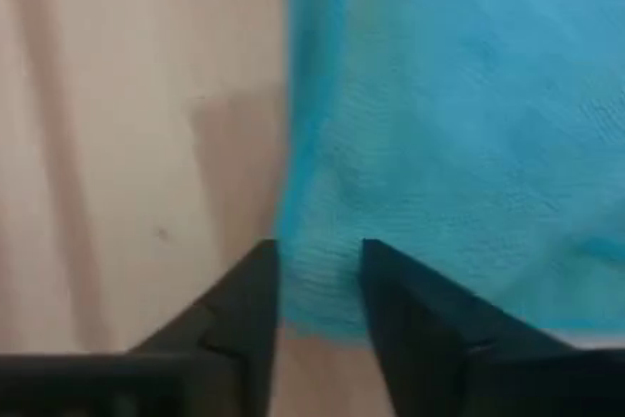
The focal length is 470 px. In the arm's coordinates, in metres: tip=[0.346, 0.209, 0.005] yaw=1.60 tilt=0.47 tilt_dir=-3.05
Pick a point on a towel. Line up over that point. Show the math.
Towel: at (511, 42)
Spot straight below the gripper: (317, 252)
Error right in the image ≈ 0.054 m
Error up in the image ≈ 0.056 m
Image right, in the arm's axes = (cos(yaw), sin(yaw)) = (cos(1.60), sin(1.60)) = (-0.029, 1.000)
Image up, in the arm's axes = (-sin(yaw), cos(yaw)) = (-1.000, -0.029)
Move = error right · image right + error up · image up = 0.054 · (-0.029, 1.000) + 0.056 · (-1.000, -0.029) = (-0.058, 0.052) m
Goal = tip + move = (0.346, 0.209) + (-0.058, 0.052) = (0.288, 0.261) m
Distance to move = √((-0.058)² + 0.052²) = 0.078 m
Lined up to begin with (within 0.02 m)? 0.078 ≥ 0.02, so no
